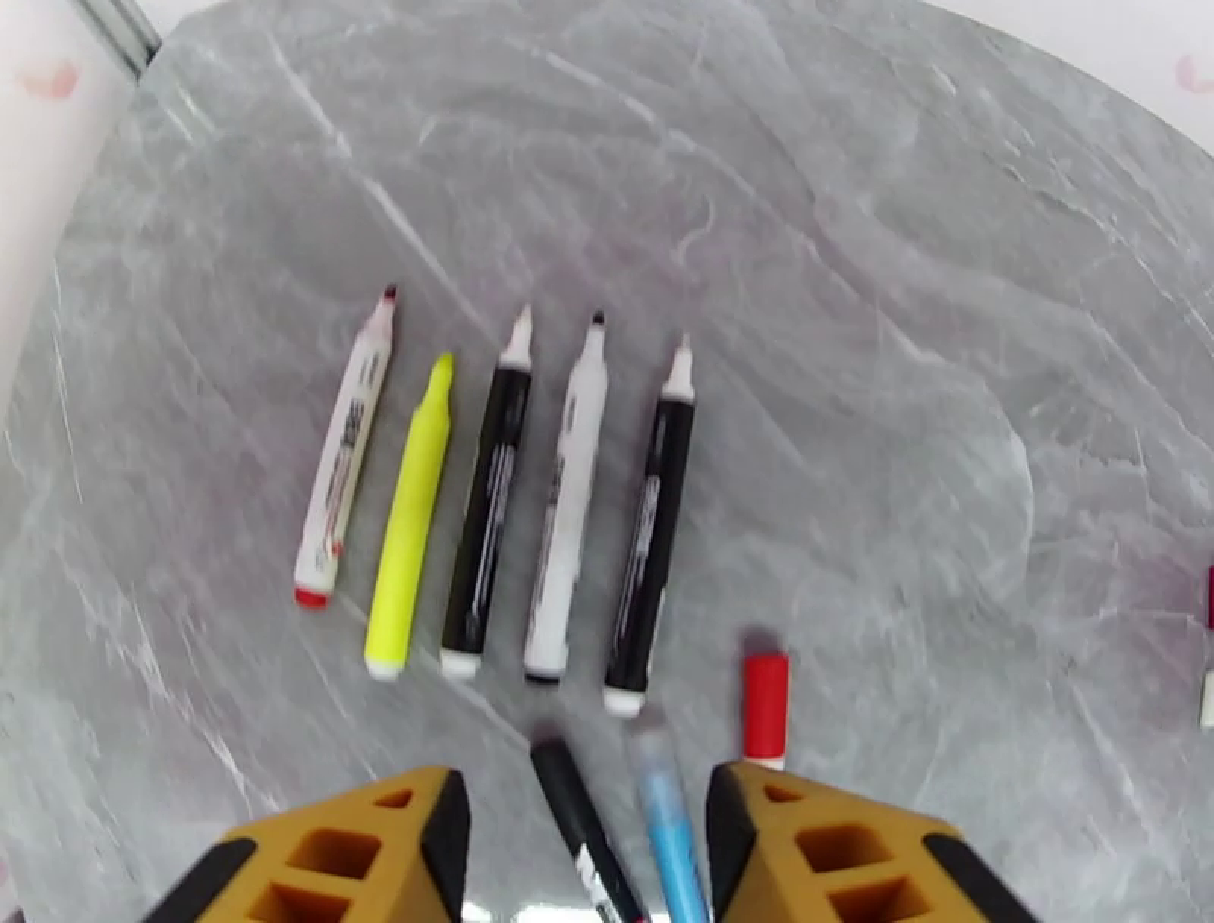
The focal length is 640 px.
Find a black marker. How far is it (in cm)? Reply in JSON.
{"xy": [465, 626], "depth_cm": 21.4}
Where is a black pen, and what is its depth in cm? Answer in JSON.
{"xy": [592, 853], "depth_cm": 19.7}
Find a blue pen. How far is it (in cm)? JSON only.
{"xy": [654, 767], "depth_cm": 20.5}
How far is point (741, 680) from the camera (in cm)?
22.1
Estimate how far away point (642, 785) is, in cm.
20.6
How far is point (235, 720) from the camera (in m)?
0.220
